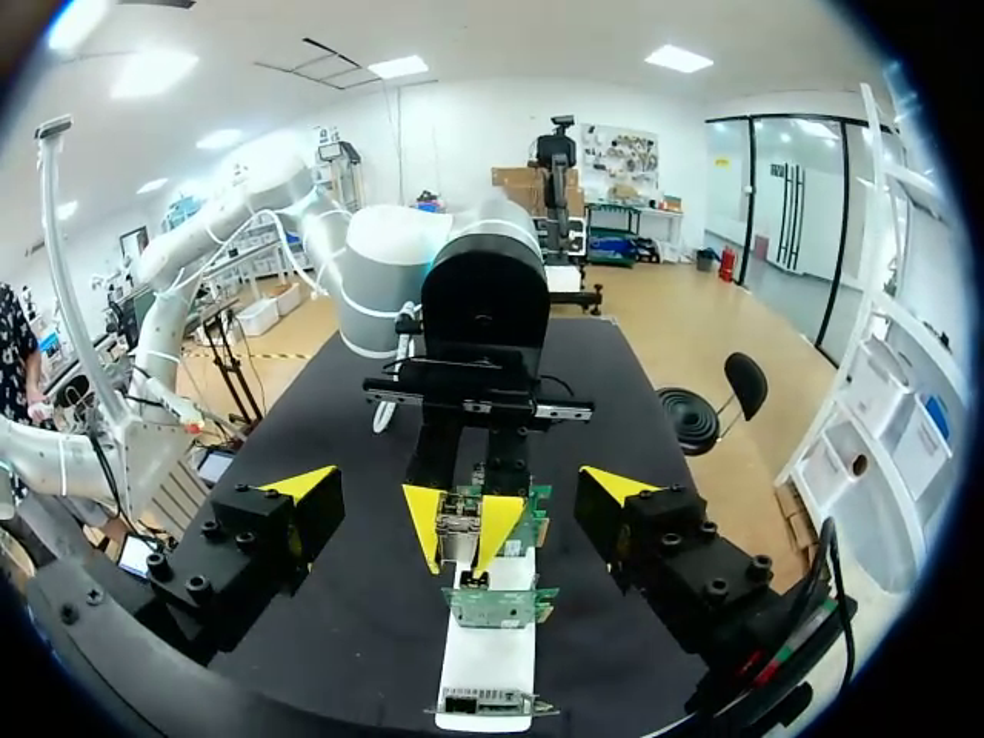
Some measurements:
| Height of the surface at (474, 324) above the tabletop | 0.252 m |
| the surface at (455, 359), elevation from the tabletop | 0.228 m |
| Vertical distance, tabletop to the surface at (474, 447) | 0.000 m |
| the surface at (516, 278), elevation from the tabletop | 0.280 m |
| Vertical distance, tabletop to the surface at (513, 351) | 0.233 m |
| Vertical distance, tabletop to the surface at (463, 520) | 0.194 m |
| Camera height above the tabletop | 0.333 m |
